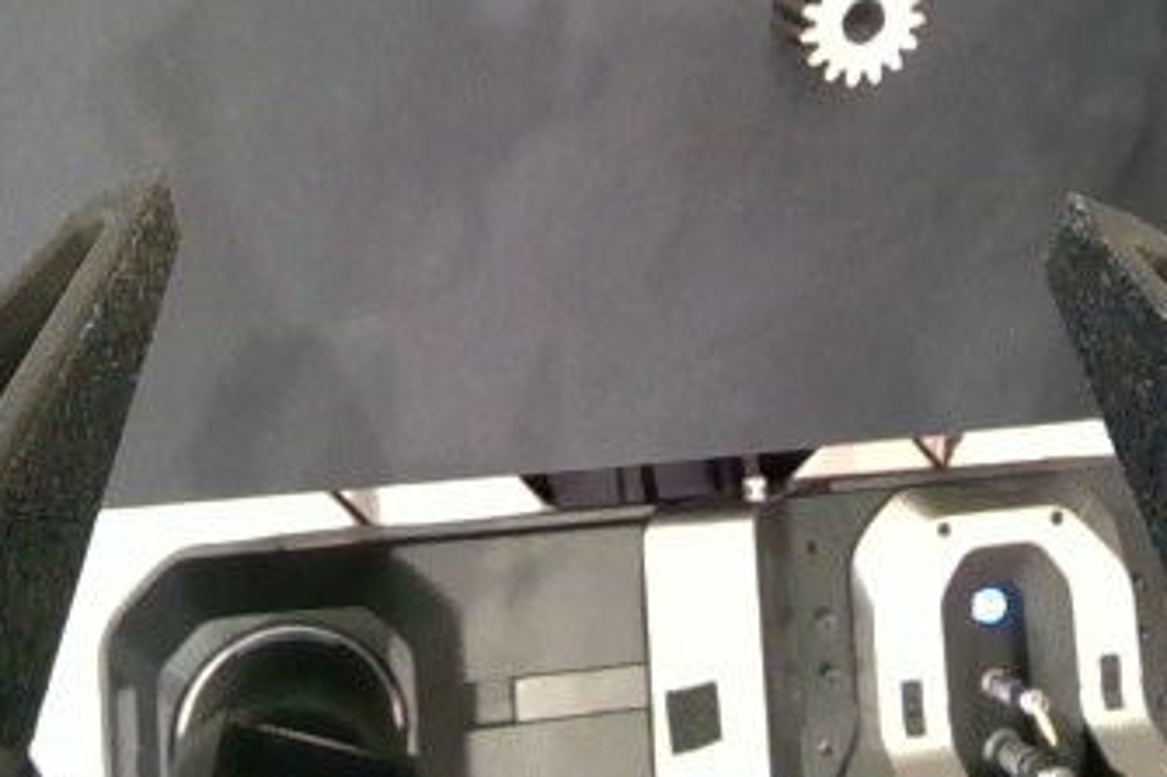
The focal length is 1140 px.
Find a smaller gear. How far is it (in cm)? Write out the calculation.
Location: (848, 1)
Endpoints: (777, 30), (919, 13)
Apparent size = √((919 - 777)² + (30 - 13)²) = 143 px
Actual size ≈ 4.4 cm
Distance = focal length × actual size / apparent size = 1140 × 4.4 / 143 = 35.1 cm
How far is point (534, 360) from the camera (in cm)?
41.3
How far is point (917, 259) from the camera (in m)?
0.424
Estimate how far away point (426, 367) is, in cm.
40.6
